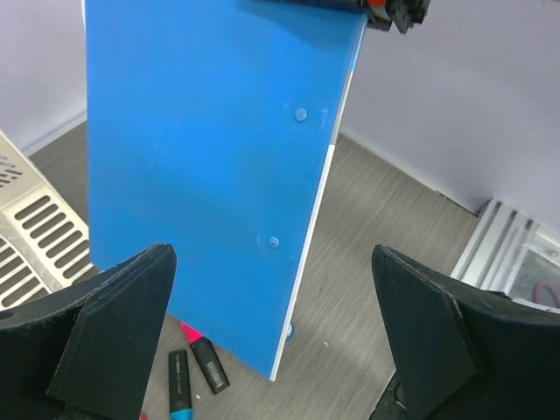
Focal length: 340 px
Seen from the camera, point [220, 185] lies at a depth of 0.252 meters.
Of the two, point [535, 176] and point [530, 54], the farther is point [535, 176].
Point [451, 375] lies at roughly 0.083 meters from the camera.
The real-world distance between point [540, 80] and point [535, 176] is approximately 0.169 meters.
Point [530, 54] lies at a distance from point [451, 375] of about 0.533 meters.
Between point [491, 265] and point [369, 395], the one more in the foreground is point [369, 395].
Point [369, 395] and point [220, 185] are 0.378 meters apart.
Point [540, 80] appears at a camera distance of 0.466 meters.
